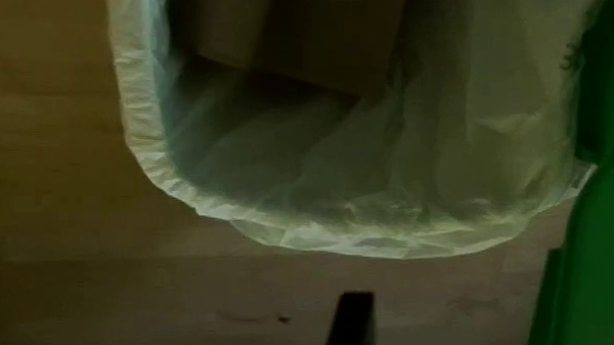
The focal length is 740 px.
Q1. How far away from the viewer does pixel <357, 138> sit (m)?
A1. Roughly 0.373 metres from the viewpoint.

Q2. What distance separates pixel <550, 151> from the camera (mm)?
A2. 309 millimetres or so.

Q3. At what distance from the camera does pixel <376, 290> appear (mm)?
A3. Pixel <376, 290> sits about 593 millimetres away.

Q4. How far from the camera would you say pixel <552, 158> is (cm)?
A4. About 30.9 centimetres.

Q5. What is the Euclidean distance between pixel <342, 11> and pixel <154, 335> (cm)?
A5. Estimated: 30.9 centimetres.

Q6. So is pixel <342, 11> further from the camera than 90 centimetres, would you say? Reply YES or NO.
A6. NO

